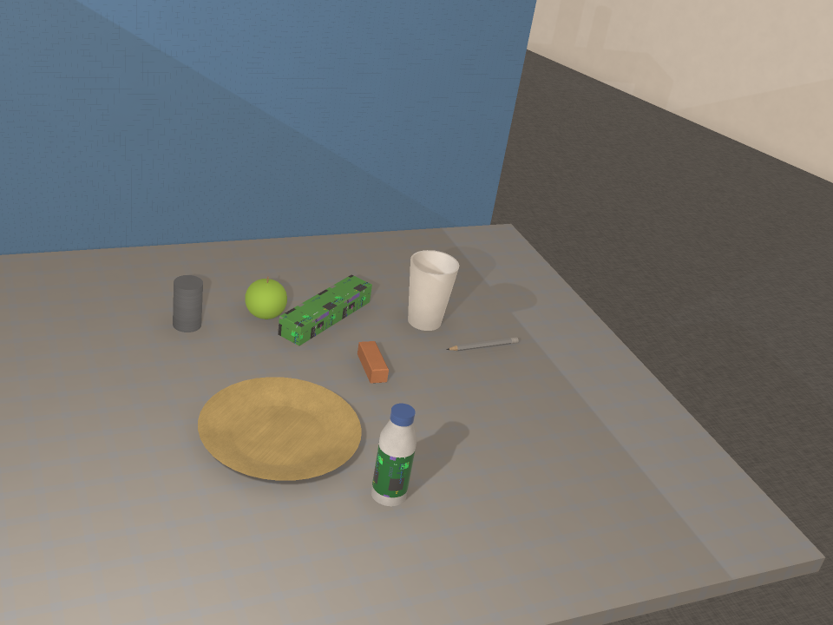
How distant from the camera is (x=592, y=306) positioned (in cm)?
309.9

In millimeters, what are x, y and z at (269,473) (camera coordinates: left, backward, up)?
(189, -1314, -207)

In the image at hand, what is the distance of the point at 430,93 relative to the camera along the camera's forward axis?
76.48 inches

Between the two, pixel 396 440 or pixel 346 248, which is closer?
pixel 396 440

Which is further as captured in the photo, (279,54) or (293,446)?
(279,54)

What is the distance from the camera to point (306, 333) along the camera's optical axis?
5.227 feet

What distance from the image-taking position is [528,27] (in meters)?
1.945

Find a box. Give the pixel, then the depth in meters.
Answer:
(324, 310), 1.620 meters

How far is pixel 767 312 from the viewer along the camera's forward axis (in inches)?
127.31

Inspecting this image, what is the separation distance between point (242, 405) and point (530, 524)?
0.431m

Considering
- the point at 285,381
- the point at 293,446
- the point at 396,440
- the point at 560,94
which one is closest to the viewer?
the point at 396,440

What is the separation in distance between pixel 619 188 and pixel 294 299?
2.438m

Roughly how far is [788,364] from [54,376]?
2.222 m

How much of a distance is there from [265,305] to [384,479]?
0.427 m

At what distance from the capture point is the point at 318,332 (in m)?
1.622

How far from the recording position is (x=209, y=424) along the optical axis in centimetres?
137.8

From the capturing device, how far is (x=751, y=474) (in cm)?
251.7

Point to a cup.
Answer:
(429, 287)

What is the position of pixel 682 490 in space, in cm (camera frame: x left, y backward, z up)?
(-37.2, -143.1, -24.8)
